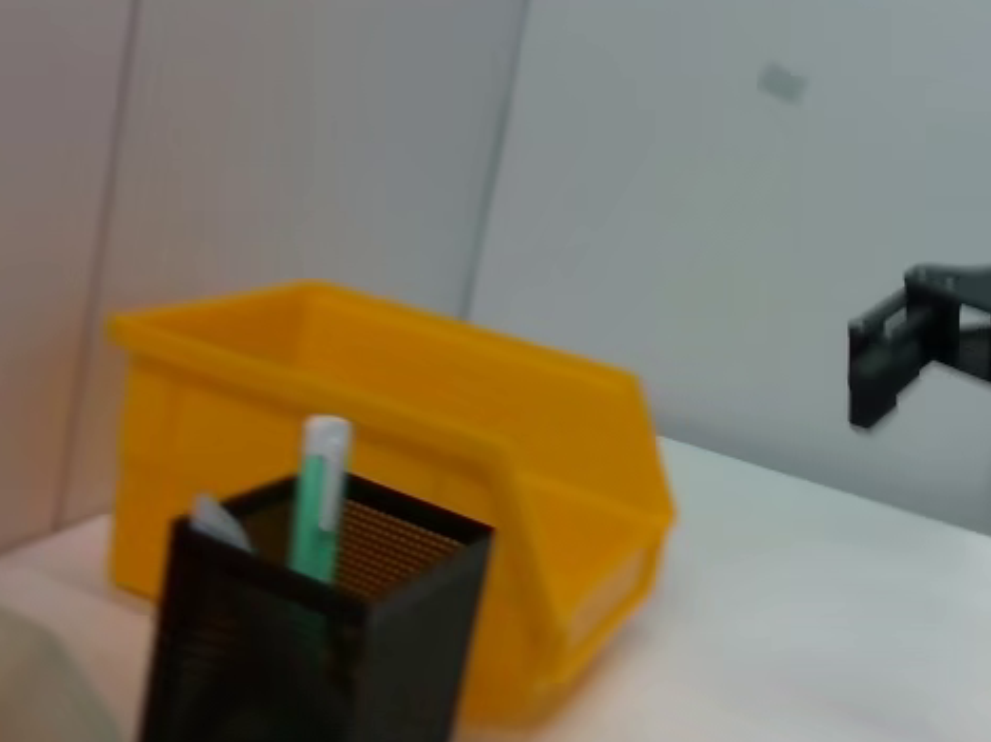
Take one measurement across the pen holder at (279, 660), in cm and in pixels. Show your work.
Physical span ≈ 9.5 cm
Edges: (161, 613), (475, 613)
Span in the image = 475 - 161 = 314 px
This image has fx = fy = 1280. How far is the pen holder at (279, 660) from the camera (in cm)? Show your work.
Depth = focal length × physical span / span in the image = 1280 × 9.5 / 314 = 38.7 cm
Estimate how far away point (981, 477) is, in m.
0.905
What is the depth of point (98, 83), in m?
0.542
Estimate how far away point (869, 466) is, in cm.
92.2
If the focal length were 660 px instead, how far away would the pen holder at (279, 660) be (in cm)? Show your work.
Depth = focal length × physical span / span in the image = 660 × 9.5 / 314 = 20.0 cm
